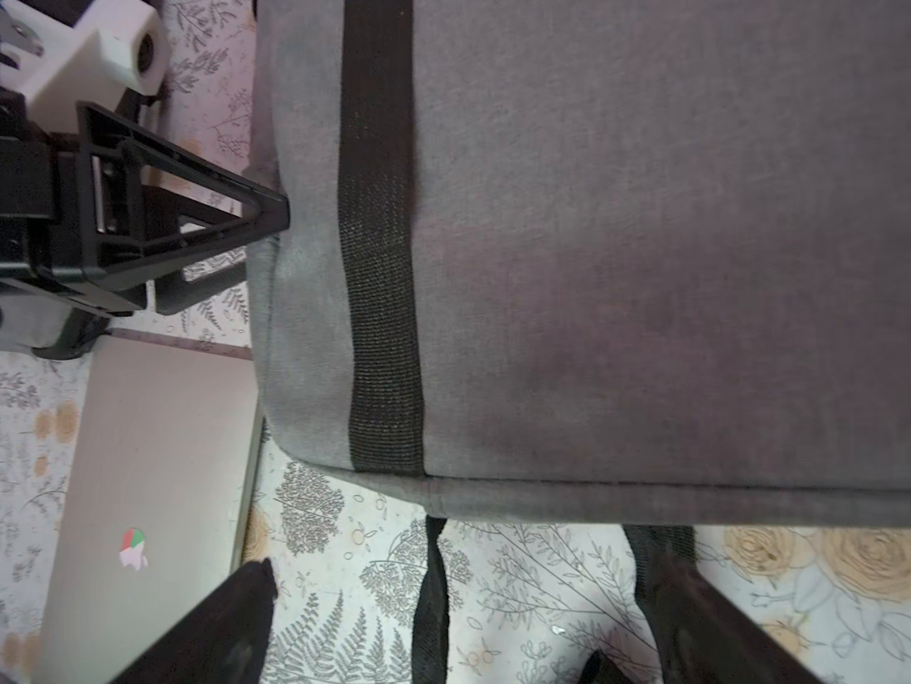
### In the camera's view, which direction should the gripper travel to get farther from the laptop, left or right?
right

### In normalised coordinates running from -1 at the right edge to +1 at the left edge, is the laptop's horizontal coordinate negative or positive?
positive

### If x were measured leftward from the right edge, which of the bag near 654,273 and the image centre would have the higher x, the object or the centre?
the centre

